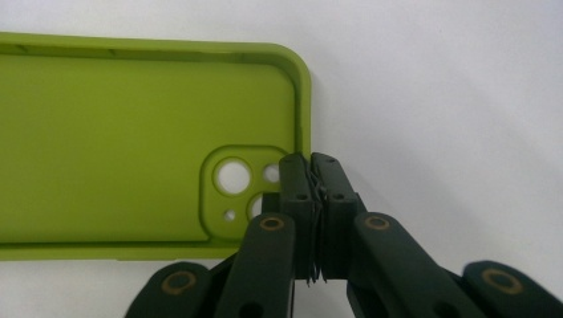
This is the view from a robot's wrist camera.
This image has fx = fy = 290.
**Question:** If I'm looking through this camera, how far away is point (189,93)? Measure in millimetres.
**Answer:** 95 mm

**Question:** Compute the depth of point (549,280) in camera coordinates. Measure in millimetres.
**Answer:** 120 mm

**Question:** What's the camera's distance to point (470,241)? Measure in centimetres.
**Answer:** 11.8 cm

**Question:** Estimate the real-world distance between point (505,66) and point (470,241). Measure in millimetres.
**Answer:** 78 mm

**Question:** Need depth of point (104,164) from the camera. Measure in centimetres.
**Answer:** 9.2 cm

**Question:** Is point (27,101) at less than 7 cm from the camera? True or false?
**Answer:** false

